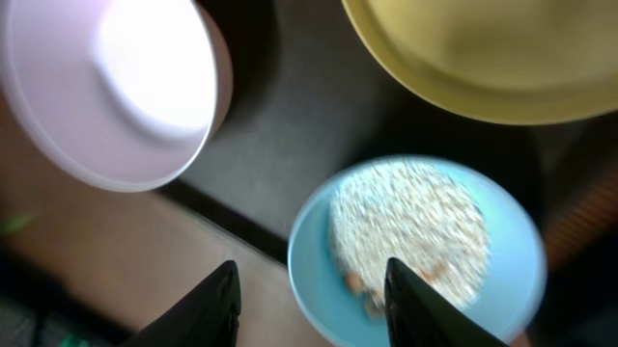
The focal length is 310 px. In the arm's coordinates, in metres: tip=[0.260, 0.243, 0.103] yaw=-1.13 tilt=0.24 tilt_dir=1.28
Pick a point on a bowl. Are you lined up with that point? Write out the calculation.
Bowl: at (503, 307)
Spot straight below the gripper: (337, 186)
Offset right in the picture ≈ 0.098 m
Offset up in the picture ≈ -0.060 m
Picture right, in the arm's axes = (cos(yaw), sin(yaw)) = (cos(-1.13), sin(-1.13)) = (0.427, -0.904)
Picture up, in the arm's axes = (-sin(yaw), cos(yaw)) = (0.904, 0.427)
Move = offset right × picture right + offset up × picture up = 0.098 × (0.427, -0.904) + (-0.060) × (0.904, 0.427) = (-0.012, -0.114) m
Goal = tip + move = (0.260, 0.243) + (-0.012, -0.114) = (0.248, 0.129) m
Length of the move = √((-0.012)² + (-0.114)²) = 0.115 m
Lined up (within 0.02 m)? 0.115 ≥ 0.02, so no
